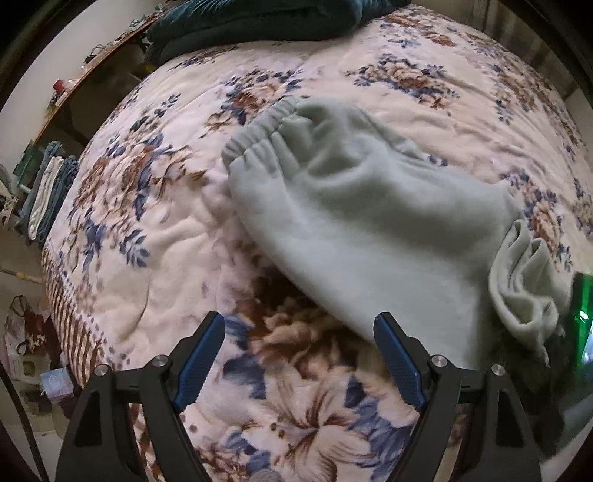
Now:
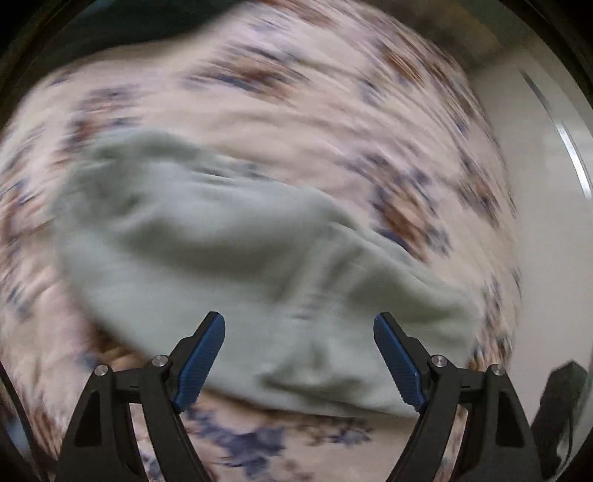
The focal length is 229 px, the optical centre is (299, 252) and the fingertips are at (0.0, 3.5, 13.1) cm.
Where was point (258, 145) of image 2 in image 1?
[434, 142]
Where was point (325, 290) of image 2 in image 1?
[512, 274]
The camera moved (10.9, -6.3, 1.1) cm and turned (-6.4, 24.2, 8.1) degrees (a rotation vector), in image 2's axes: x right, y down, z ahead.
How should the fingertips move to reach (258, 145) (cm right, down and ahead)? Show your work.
Same point in image 1: (434, 142)
Lens distortion: too large to triangulate
Depth ~ 28.6 cm
Right of the camera ~ -5.7 cm
Down from the camera ~ -14.8 cm
From the fingertips = (right, down, depth) - fingertips = (-5.7, -14.8, 28.6) - (0.0, 3.5, 13.1) = (-5.7, -18.3, 15.5) cm
Is that point where the fingertips would close? no
